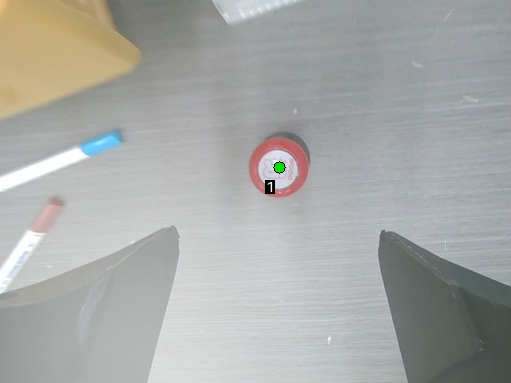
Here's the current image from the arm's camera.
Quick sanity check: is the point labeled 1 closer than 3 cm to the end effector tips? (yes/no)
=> no
